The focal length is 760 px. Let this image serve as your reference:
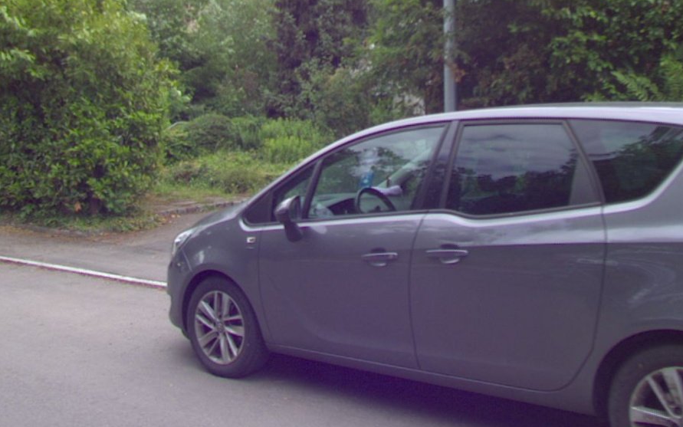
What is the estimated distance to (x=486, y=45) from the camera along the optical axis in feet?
25.1

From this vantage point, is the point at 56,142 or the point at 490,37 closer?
the point at 490,37

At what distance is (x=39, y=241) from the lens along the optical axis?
10833mm

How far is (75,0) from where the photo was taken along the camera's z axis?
10.6 metres

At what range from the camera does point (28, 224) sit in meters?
11.8

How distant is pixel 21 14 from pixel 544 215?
31.1 feet

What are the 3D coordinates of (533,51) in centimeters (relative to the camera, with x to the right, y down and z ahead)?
(177, -147, 713)

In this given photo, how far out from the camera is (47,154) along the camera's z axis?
1119cm

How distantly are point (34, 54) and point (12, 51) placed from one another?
0.45m

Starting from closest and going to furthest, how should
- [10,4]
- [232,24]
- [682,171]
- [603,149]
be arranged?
[682,171], [603,149], [10,4], [232,24]

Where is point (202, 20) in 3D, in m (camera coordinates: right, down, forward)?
(-4.50, -6.06, 24.05)

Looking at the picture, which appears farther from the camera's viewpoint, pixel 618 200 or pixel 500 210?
pixel 500 210

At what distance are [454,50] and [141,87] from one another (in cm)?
612

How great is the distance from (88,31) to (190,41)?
12681mm

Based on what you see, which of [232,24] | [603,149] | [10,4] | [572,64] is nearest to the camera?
[603,149]

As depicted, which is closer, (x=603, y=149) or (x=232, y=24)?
(x=603, y=149)

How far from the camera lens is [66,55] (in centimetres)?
1200

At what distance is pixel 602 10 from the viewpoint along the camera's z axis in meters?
6.94

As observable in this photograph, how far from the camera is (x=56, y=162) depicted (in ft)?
36.8

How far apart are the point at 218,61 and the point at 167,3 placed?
7.76 ft

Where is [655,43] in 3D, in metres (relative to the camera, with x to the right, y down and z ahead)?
(2.75, -1.46, 6.82)

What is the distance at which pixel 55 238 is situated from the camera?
11.1 metres

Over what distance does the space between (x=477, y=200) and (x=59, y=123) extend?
29.2 feet
